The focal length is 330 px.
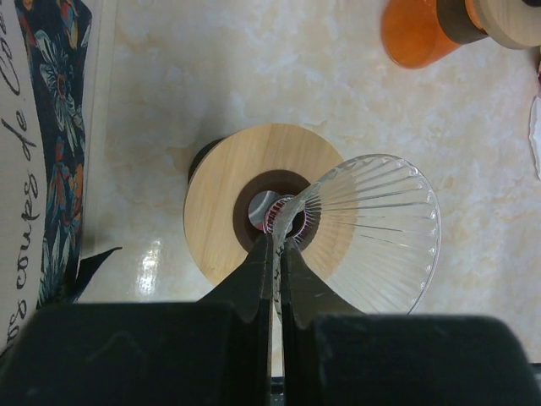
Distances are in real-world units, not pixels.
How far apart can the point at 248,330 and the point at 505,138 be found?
559mm

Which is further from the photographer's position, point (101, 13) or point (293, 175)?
point (101, 13)

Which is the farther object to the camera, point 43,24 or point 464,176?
point 464,176

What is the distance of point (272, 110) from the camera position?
35.2cm

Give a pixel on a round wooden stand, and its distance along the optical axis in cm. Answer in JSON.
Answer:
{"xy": [221, 194], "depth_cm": 20.1}

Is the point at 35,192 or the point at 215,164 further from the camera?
the point at 215,164

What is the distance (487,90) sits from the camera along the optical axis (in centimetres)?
44.9

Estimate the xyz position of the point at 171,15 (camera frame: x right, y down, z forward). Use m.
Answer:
(-0.097, -0.175, 0.305)

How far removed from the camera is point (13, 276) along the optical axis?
0.132 meters

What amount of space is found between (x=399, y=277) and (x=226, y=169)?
116mm

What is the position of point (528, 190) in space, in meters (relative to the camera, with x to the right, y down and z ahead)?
(0.395, -0.020, 0.508)

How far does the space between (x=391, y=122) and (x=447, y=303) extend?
28.4 cm

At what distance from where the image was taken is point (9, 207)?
0.398 feet

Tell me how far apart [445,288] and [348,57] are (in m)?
0.349

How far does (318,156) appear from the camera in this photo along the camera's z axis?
21.9 centimetres

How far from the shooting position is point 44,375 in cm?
3.0

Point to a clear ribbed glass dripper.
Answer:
[380,227]

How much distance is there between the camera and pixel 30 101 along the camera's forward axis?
0.469ft

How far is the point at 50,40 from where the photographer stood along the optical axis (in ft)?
0.630
